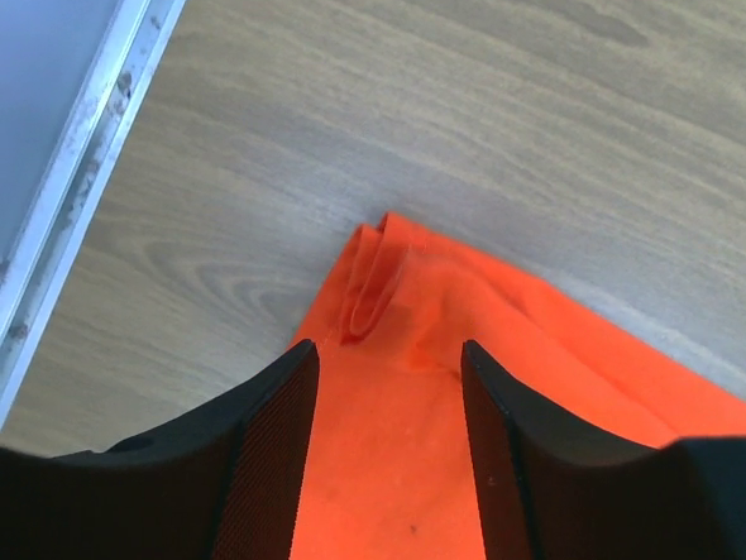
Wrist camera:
Turning the photo upside down by spinning it 180 degrees, on which side would the metal rail located at x=76, y=171 appear, left or right?
Right

When the gripper slides sideways to push the metal rail located at x=76, y=171, which side of the gripper leads, right or left, from the camera's view?
Left

